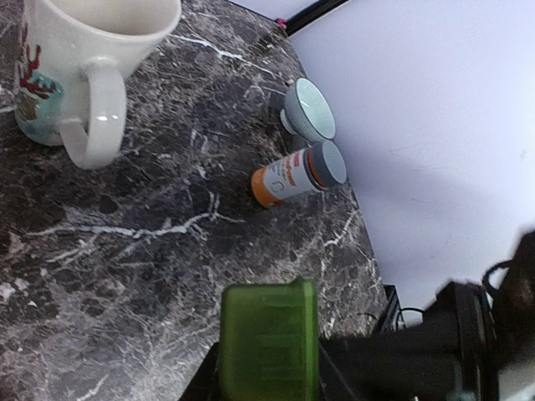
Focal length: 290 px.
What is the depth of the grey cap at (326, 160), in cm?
30.3
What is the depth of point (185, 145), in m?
0.296
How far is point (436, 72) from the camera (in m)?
0.500
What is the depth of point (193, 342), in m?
0.238
